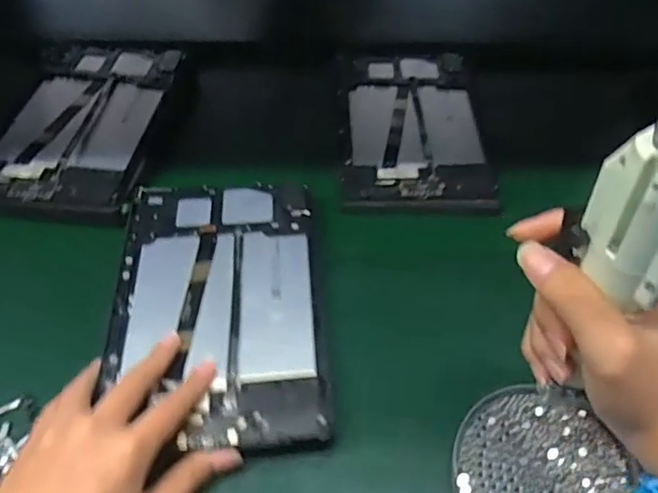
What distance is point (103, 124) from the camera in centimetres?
61.1

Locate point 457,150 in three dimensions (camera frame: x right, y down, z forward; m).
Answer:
(0.129, -0.097, 0.589)

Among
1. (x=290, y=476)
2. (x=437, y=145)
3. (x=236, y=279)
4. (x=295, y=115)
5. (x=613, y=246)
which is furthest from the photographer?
(x=295, y=115)

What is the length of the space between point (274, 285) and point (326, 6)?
0.90m

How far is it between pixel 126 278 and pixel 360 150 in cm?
25.4

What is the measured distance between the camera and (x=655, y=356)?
247 mm

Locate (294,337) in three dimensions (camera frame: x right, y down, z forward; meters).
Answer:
(-0.024, 0.066, 0.426)

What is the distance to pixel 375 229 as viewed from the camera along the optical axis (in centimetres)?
55.1

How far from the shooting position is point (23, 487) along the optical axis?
12.75 inches

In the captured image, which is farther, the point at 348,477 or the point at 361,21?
the point at 361,21

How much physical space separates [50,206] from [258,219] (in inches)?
7.37

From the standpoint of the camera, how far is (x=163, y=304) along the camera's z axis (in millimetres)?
452

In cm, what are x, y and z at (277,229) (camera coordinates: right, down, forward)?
(-4.3, -1.4, 50.0)

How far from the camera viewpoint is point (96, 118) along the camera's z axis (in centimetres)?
61.7

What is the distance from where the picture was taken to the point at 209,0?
1202mm

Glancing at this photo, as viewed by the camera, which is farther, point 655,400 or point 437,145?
point 437,145

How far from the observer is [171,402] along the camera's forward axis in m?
0.37

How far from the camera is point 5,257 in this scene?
0.73m

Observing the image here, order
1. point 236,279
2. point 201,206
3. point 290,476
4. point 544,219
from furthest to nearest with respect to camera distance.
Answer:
point 201,206 > point 236,279 > point 290,476 > point 544,219

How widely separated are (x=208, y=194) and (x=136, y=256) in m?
0.08

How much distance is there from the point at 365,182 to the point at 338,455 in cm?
25.9

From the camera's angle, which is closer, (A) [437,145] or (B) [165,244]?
(B) [165,244]

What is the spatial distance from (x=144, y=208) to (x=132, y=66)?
0.24m
